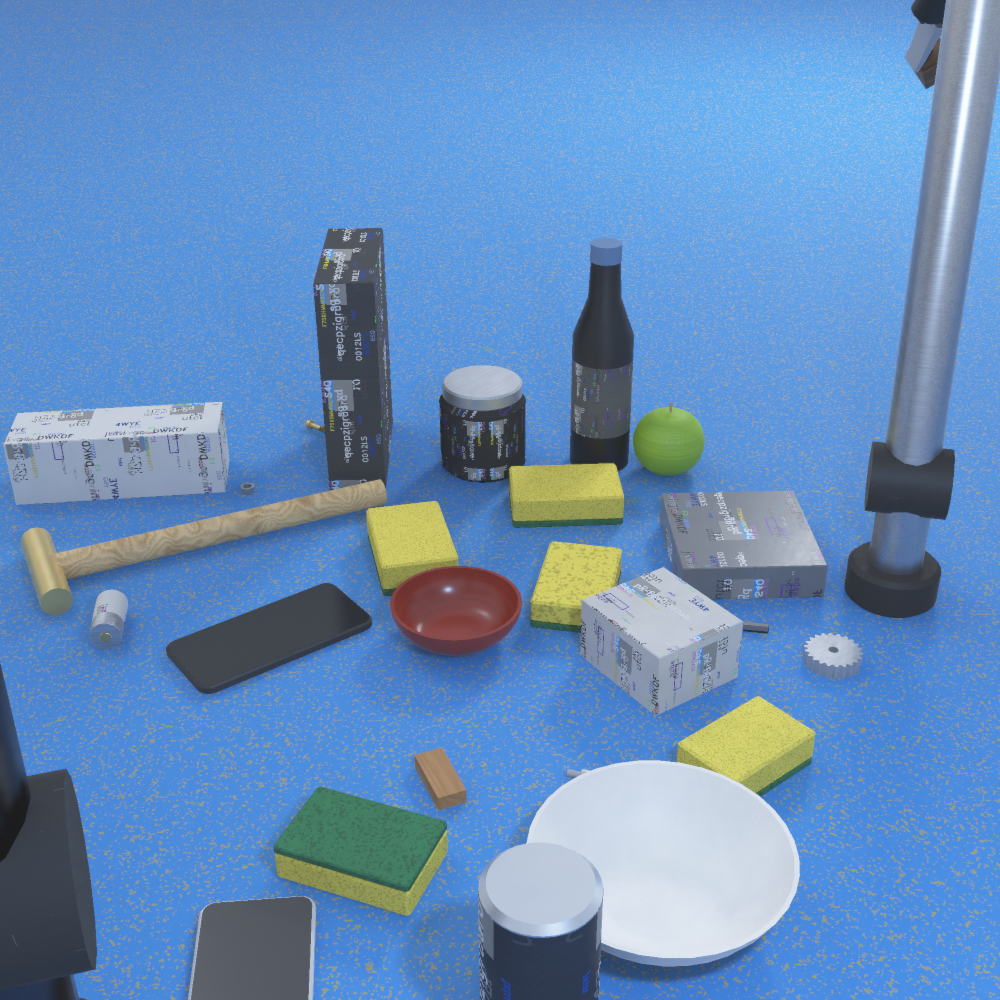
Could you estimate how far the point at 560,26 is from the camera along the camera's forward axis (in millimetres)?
3393

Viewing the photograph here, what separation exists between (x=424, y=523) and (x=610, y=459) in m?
0.232

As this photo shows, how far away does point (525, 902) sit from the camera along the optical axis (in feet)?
2.266

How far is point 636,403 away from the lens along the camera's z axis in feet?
4.867

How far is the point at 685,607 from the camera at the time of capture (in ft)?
3.414

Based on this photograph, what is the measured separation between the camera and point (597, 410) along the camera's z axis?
130.8 centimetres

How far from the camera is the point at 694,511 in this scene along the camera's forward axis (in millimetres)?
1212

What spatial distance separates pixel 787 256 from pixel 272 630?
3.588ft

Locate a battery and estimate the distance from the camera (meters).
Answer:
[108,619], 1.083 meters

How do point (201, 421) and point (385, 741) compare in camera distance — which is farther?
point (201, 421)

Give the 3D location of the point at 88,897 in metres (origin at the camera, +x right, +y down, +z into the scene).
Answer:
(-0.201, 0.195, 0.654)

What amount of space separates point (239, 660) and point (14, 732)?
0.468m

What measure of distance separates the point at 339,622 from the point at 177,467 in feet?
0.959

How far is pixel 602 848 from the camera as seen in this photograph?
88.0 centimetres

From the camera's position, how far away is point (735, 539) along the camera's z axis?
117.0 cm

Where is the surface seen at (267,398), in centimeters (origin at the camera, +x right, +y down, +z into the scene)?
(-26.1, -11.4, 150.1)

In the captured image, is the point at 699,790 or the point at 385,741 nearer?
the point at 699,790

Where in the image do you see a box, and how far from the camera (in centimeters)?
(354,355), 123.9 centimeters
